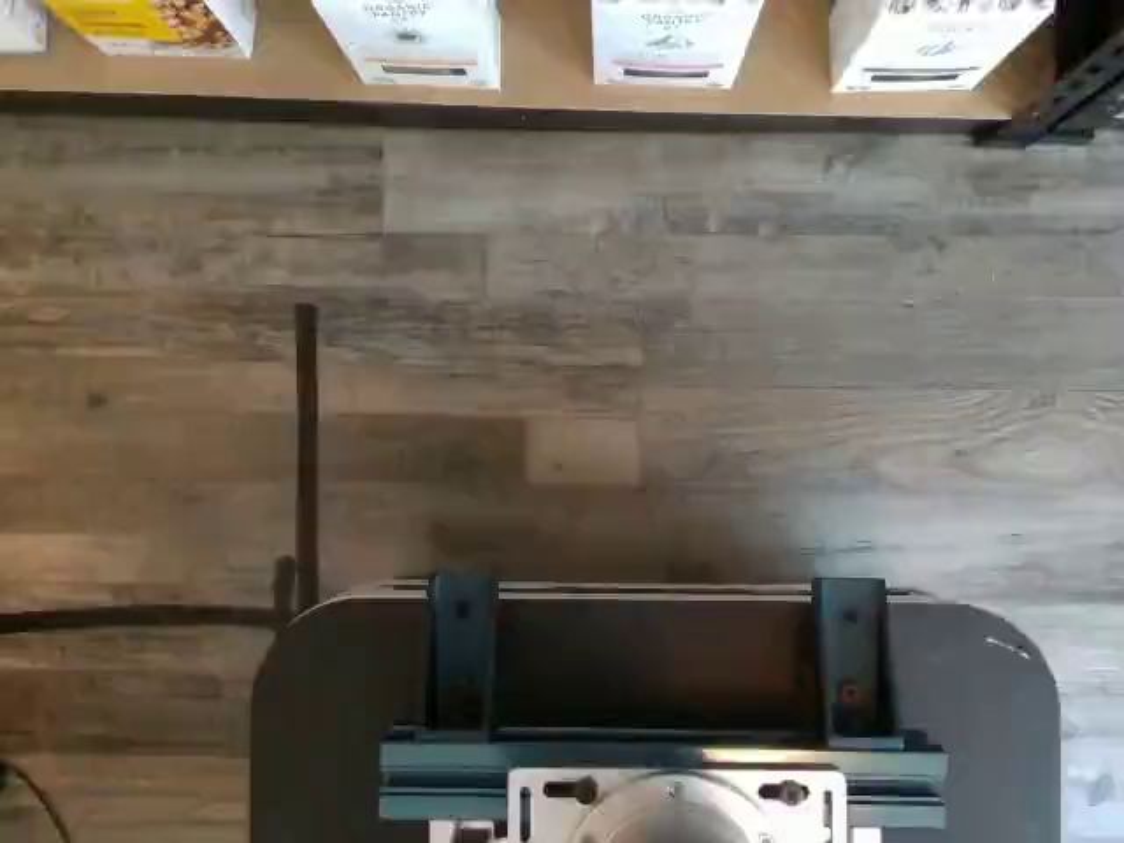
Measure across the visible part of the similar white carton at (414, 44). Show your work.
Actual size ~ 12.4 cm
Opposite edges: (339, 44), (499, 44)
Size in pixels = 499 - 339 = 160 px
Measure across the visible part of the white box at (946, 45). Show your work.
Actual size ~ 14.6 cm
Opposite edges: (831, 45), (1015, 45)
Size in pixels = 1015 - 831 = 184 px
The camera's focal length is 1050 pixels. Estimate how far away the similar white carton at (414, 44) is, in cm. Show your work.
Depth = focal length * actual size / size in pixels = 1050 * 12.4 / 160 = 81.4 cm
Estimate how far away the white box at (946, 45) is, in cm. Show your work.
Depth = focal length * actual size / size in pixels = 1050 * 14.6 / 184 = 83.3 cm
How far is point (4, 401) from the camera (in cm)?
100.5
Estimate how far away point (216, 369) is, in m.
1.000
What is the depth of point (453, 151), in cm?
99.9
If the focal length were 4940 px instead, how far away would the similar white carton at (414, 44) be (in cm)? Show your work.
Depth = focal length * actual size / size in pixels = 4940 * 12.4 / 160 = 382.9 cm
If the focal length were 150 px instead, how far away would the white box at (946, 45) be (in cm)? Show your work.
Depth = focal length * actual size / size in pixels = 150 * 14.6 / 184 = 11.9 cm
